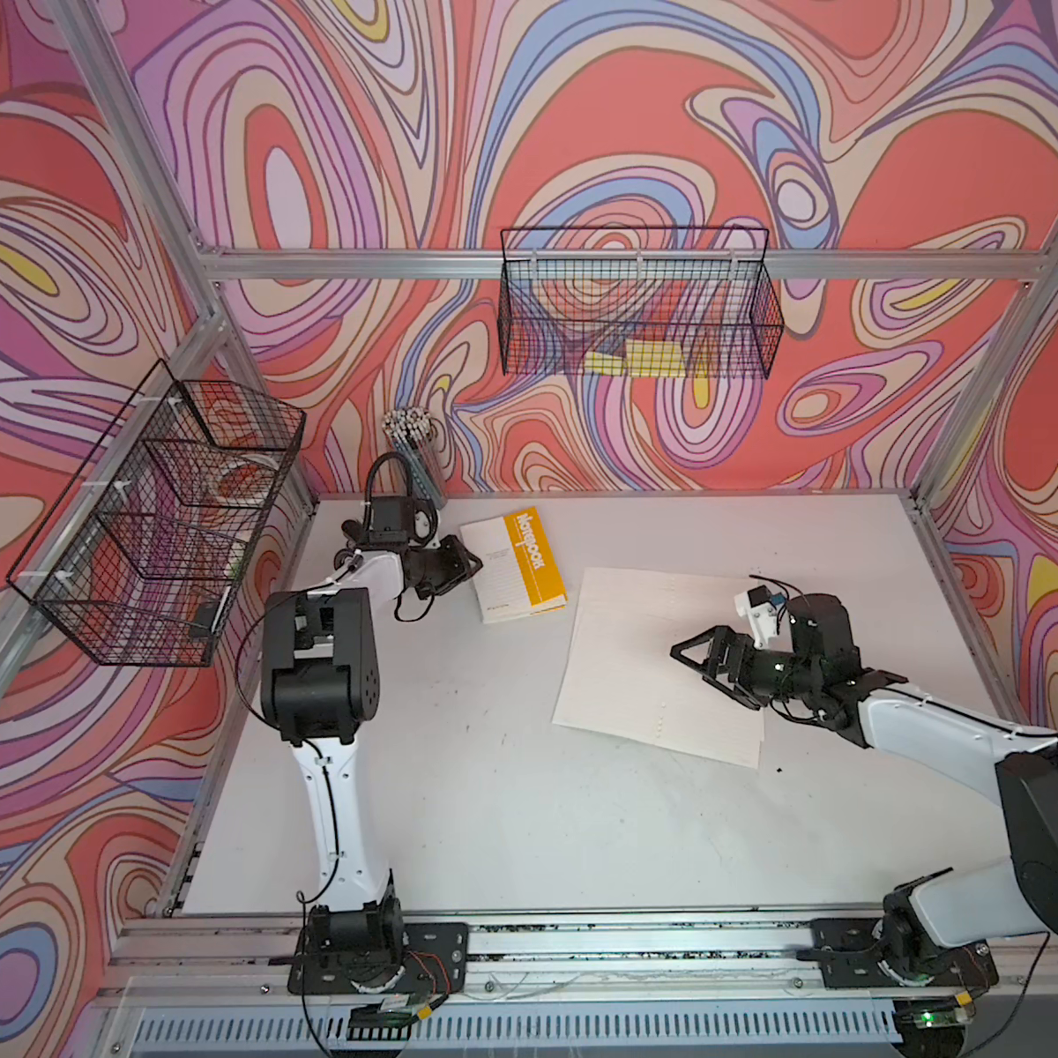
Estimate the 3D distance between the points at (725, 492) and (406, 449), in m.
0.60
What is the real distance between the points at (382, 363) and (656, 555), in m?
0.56
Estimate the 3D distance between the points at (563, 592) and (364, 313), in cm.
53.3
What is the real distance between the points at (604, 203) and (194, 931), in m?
1.06
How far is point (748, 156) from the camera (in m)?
0.84
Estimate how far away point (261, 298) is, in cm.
95.0
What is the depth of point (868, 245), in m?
0.92
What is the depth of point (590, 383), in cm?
109.1
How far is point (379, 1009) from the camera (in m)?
0.71
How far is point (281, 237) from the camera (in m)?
0.89
